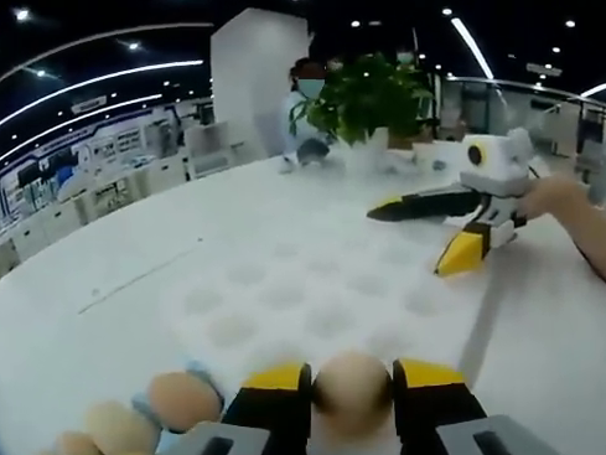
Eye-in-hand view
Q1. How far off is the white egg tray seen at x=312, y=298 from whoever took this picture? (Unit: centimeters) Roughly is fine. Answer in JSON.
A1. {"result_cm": 20}

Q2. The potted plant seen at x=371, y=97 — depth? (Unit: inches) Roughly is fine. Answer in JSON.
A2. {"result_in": 23}

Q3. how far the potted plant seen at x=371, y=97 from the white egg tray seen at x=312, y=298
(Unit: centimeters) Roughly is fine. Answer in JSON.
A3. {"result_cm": 56}

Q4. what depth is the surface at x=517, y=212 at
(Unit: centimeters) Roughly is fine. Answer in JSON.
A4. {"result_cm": 21}

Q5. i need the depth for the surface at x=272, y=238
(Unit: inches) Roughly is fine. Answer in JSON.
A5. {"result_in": 15}

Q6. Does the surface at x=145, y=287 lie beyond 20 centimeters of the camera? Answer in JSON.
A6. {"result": true}

